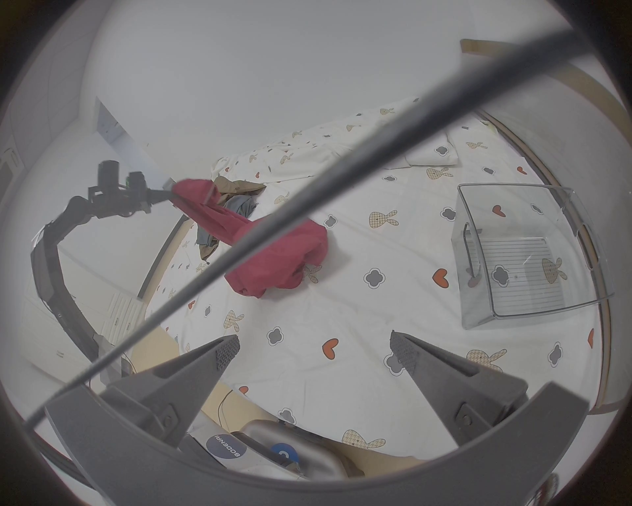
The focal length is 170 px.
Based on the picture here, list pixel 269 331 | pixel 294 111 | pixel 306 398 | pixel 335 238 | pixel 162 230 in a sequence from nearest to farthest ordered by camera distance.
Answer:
pixel 306 398
pixel 269 331
pixel 335 238
pixel 294 111
pixel 162 230

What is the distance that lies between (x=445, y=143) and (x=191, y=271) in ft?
4.00

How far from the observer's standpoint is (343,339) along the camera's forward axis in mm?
327

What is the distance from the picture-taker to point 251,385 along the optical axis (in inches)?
13.44

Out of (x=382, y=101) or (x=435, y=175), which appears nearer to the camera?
(x=435, y=175)

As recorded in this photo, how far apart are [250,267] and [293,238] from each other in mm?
125

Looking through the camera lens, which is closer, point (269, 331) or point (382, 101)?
point (269, 331)

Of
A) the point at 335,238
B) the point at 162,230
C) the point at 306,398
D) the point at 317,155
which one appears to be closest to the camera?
the point at 306,398

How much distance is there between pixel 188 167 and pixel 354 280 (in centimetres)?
219.8

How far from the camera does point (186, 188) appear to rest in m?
0.34

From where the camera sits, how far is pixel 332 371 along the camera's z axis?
0.30 meters

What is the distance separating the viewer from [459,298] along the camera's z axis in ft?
0.87

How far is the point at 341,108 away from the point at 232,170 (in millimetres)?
872

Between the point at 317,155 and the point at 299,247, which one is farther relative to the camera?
the point at 317,155

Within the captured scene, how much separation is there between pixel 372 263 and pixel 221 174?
1.39 metres

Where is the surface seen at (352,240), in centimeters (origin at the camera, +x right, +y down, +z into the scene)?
(9.8, -3.4, 45.3)

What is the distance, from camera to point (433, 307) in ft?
0.93

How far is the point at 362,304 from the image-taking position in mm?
352

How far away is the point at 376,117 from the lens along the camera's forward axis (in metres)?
0.73

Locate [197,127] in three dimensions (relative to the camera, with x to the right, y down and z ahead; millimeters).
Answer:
(-1048, -1109, 1110)

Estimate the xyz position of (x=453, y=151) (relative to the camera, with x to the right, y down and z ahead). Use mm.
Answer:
(443, -327, 402)

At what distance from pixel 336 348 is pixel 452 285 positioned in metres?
0.27

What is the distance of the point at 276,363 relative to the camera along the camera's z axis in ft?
1.16
